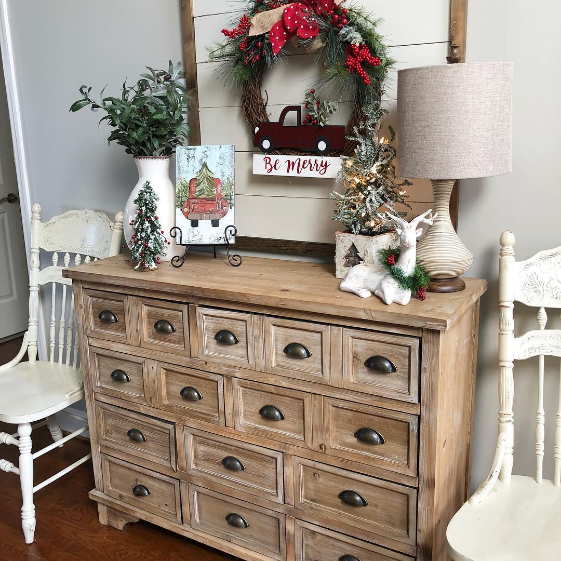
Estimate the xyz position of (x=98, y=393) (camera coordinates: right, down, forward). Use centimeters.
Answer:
(-64, 40, 205)

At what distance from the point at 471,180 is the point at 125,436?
56.0 inches

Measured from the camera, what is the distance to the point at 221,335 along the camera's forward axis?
5.54 ft

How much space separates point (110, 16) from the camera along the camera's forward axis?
224 cm

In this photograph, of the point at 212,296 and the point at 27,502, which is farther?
the point at 27,502

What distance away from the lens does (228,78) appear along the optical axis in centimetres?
201

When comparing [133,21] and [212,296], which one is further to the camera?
[133,21]

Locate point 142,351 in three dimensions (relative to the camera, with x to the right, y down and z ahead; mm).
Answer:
(-447, 231, 1880)

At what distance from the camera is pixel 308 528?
5.52ft

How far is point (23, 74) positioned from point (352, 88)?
1589mm

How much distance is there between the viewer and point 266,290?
1.60 m

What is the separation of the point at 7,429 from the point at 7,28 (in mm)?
1874

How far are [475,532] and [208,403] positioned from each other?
83 cm

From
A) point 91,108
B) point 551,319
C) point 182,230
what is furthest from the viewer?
point 91,108

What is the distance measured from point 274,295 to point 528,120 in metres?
0.84

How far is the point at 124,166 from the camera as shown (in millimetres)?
2373

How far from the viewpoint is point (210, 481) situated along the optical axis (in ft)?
6.04

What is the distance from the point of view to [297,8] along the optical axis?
1742 millimetres

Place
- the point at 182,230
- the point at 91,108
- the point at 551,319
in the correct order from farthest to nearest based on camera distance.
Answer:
the point at 91,108, the point at 182,230, the point at 551,319

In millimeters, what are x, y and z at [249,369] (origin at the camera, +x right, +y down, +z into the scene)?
(-89, 254, 1665)

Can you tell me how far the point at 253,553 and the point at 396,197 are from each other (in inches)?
46.3

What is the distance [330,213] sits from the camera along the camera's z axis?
75.3 inches
